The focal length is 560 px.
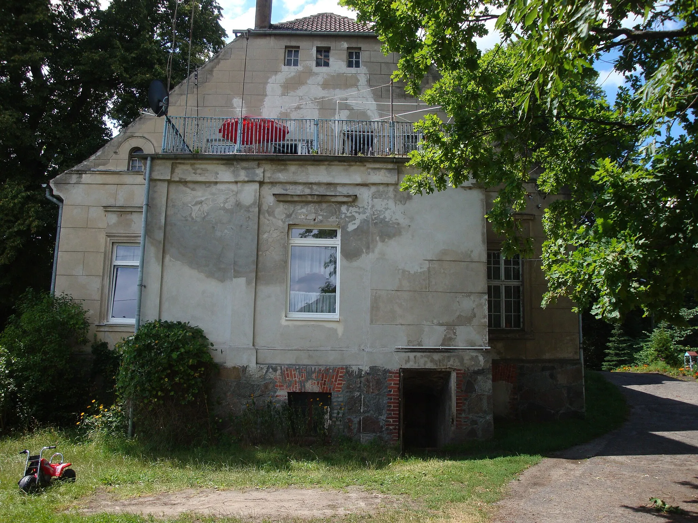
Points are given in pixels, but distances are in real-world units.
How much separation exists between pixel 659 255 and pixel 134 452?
8.80m

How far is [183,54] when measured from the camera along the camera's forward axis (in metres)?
19.4

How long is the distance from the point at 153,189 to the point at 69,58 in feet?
30.7

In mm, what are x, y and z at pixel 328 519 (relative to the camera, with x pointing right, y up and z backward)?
(-246, -3073, -6680)

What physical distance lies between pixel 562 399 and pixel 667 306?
6.57m

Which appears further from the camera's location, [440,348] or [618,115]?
[440,348]

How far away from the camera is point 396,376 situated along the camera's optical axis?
10.7 m

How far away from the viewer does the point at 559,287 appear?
8.23 m

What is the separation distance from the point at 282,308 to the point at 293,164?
2981mm

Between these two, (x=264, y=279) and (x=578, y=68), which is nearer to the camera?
(x=578, y=68)

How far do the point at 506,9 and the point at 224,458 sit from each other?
26.2 ft

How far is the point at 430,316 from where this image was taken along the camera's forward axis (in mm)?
11016

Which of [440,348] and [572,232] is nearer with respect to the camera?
[572,232]

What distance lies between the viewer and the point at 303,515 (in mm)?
6875

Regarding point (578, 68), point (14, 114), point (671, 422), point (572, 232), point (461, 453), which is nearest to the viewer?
point (578, 68)

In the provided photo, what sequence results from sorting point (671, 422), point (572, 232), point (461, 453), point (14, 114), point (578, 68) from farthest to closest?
1. point (14, 114)
2. point (671, 422)
3. point (461, 453)
4. point (572, 232)
5. point (578, 68)

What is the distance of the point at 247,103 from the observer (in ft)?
52.6

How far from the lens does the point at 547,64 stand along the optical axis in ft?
20.0

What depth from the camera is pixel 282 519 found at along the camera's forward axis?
21.9 ft

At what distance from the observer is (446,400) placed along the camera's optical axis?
11.1 metres

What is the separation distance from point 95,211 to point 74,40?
812 cm

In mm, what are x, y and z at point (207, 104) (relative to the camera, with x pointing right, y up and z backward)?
(-4053, 4503, -16078)

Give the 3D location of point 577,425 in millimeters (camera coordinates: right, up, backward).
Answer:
(4849, -3489, -11891)
